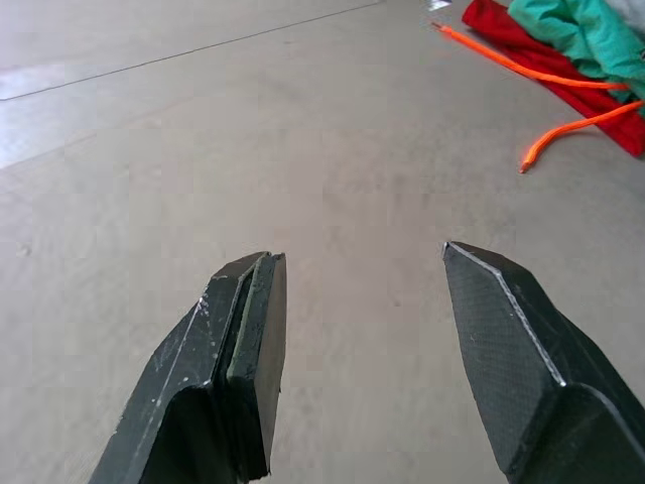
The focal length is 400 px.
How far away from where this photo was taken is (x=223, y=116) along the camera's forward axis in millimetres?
244

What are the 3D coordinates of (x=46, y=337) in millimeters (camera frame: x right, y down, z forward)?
(-105, 37, 150)

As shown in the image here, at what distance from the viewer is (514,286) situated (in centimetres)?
7.0

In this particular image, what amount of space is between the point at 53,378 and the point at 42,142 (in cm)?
12.3

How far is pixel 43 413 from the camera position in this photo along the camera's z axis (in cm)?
13.6

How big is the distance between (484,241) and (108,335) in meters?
0.20

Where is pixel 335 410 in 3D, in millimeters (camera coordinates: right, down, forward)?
(5, 68, 157)

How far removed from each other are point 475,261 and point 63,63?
10.54 inches

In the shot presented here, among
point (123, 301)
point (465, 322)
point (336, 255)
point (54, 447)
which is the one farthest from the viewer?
point (336, 255)

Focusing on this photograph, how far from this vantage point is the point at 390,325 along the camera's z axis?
187 millimetres

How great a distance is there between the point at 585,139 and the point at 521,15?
153 millimetres

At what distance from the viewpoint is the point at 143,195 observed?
0.645 ft

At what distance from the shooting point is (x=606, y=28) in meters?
0.35

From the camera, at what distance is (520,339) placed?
6.5 centimetres

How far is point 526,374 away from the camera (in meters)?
0.06

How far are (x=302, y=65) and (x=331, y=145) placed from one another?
0.09m

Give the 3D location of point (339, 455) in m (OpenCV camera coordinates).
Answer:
(0.006, 0.081, 0.148)

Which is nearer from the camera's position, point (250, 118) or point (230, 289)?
point (230, 289)

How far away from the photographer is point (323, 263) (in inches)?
7.86

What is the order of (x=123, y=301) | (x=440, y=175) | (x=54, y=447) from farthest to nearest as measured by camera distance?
(x=440, y=175)
(x=123, y=301)
(x=54, y=447)

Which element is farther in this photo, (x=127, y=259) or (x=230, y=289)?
(x=127, y=259)

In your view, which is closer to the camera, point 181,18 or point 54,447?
point 54,447

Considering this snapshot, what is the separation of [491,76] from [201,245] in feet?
1.04
